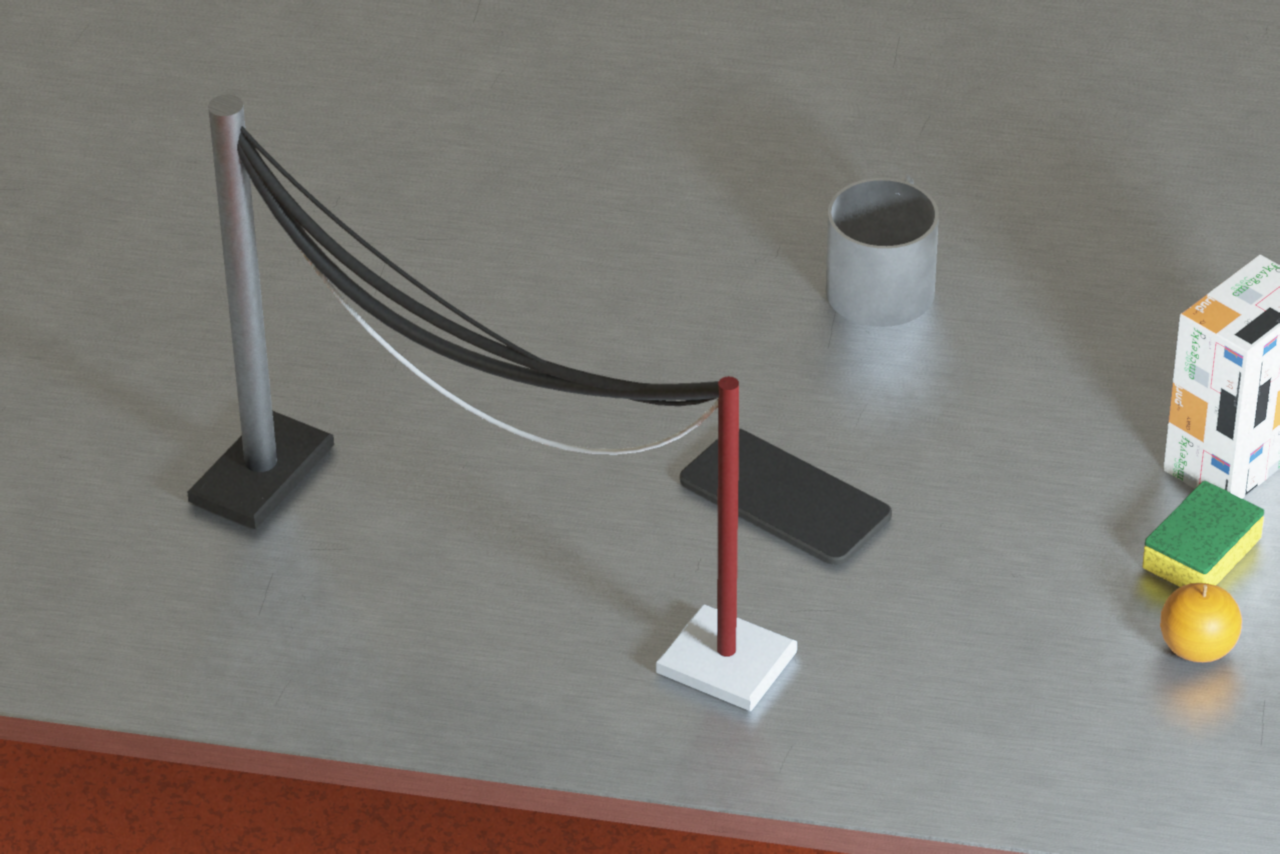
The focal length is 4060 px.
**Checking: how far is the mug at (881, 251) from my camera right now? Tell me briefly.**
Roughly 3.30 meters from the viewpoint.

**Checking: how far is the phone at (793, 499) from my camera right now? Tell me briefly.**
Roughly 3.19 meters from the viewpoint.

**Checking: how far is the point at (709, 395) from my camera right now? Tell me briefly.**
Roughly 2.89 meters from the viewpoint.

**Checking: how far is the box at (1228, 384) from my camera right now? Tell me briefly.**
Roughly 3.11 meters from the viewpoint.

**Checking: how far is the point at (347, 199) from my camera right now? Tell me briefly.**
Roughly 3.48 meters from the viewpoint.

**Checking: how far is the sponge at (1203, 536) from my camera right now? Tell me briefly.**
Roughly 3.12 meters from the viewpoint.

